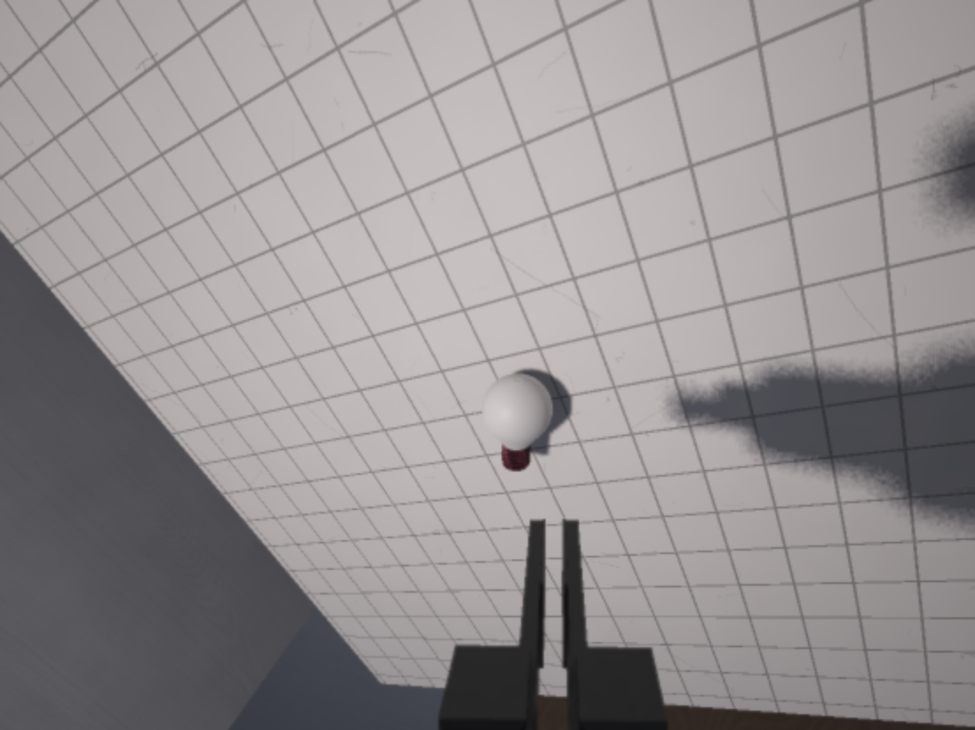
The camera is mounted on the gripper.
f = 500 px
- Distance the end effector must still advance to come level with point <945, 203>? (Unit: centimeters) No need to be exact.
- The forward distance from the fingertips along the approach axis to point <945, 203> is 9 cm.
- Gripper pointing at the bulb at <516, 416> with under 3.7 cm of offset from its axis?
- Yes.
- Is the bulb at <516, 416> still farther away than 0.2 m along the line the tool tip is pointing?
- No.
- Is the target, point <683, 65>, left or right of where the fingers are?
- The side of the gripper that point <683, 65> is on is the right.
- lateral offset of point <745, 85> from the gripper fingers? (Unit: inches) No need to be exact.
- The left-right offset of point <745, 85> with respect to the end effector is 3 in right.
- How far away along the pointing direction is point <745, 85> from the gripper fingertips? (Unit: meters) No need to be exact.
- Projected onto the approach axis, the distance from the fingertips to point <745, 85> comes to 0.10 m.
